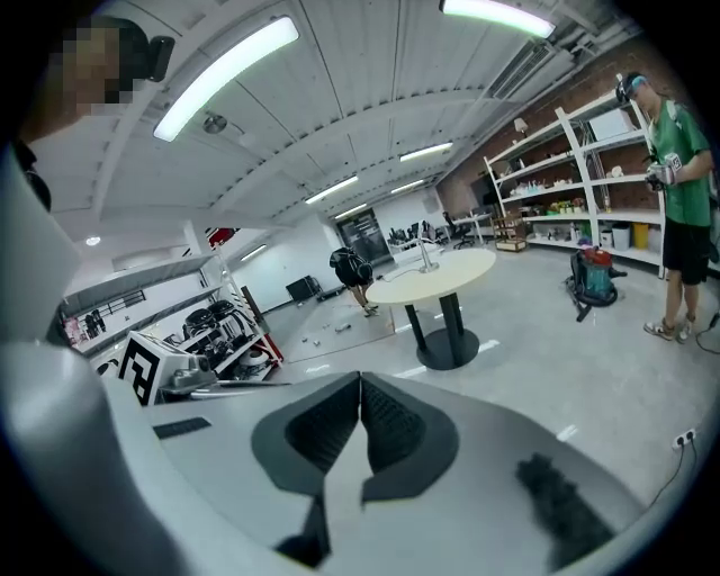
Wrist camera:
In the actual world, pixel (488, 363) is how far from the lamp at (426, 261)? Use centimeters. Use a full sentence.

The segment joining pixel (488, 363) and the lamp at (426, 261) has a length of 92 centimeters.

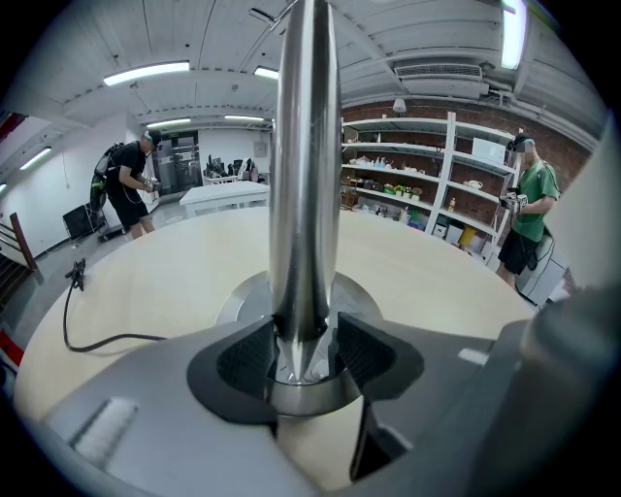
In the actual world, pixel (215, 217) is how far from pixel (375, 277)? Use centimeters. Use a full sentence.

The segment joining pixel (215, 217) and pixel (375, 277) has a length of 50 centimeters.

